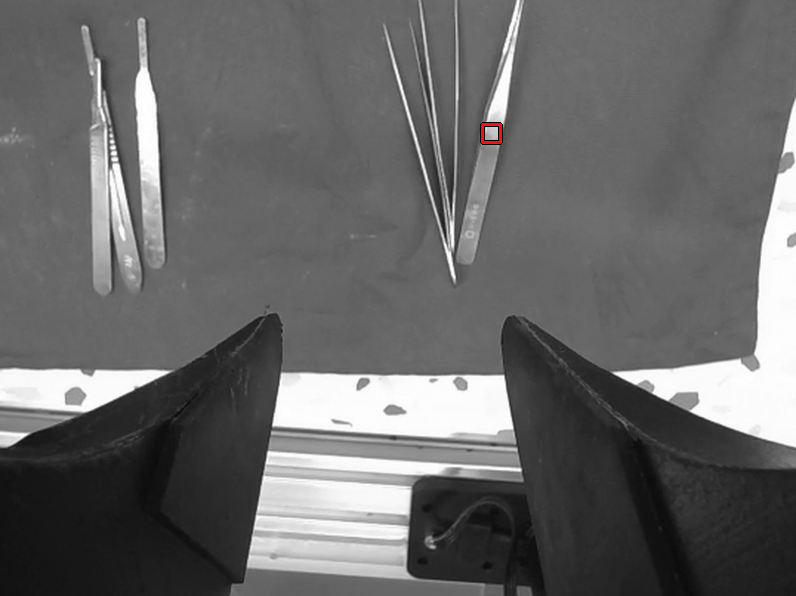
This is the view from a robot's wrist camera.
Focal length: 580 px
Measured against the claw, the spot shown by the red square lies right.
